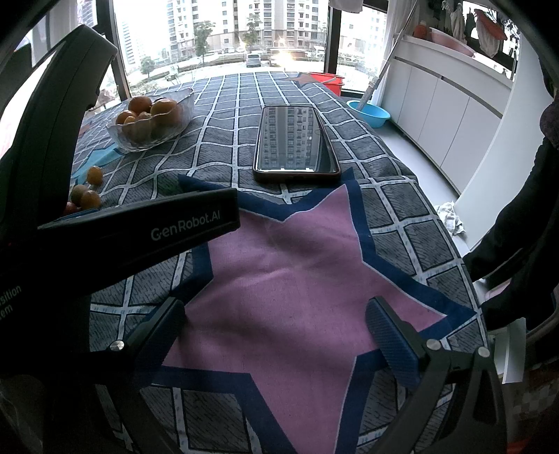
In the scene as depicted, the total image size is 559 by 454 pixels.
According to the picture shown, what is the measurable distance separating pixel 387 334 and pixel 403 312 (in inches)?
1.36

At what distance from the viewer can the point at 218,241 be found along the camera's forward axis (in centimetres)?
13.7

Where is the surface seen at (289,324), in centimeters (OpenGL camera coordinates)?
(0.8, -4.4, -10.5)

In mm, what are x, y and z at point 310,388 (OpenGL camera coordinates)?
(18, -73, -86)

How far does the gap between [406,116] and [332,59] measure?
0.73 meters

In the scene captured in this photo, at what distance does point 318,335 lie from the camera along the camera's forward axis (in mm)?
101

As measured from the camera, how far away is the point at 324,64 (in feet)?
4.32

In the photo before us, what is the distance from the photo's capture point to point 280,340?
3.96 inches

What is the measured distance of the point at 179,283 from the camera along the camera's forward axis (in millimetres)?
120

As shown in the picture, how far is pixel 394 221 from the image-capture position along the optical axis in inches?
5.56

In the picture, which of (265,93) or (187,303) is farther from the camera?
(265,93)

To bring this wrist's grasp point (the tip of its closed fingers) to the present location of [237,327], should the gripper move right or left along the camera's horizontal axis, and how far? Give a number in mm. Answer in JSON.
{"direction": "left", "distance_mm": 21}

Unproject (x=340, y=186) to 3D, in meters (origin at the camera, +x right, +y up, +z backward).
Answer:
(0.054, 0.042, -0.166)

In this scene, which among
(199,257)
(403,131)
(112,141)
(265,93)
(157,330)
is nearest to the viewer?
(157,330)

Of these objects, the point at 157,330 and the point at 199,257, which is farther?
the point at 199,257

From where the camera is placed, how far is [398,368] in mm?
65

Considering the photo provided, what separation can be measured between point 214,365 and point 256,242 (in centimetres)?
7.7

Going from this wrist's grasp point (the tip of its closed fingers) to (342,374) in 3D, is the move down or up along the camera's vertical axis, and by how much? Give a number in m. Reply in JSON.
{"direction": "down", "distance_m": 0.032}

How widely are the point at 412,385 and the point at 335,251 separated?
8.8 cm

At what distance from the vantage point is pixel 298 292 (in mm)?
115

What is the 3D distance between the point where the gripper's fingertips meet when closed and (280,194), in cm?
7.8

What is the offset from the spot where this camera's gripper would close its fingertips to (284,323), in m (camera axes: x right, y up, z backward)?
(0.004, -0.007, 0.024)

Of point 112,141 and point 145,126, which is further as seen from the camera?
point 112,141

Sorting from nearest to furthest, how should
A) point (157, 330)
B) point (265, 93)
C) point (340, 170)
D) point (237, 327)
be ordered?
point (157, 330), point (237, 327), point (340, 170), point (265, 93)

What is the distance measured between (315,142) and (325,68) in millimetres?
1752

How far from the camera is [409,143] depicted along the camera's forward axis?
126.6cm

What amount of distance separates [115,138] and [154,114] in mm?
59
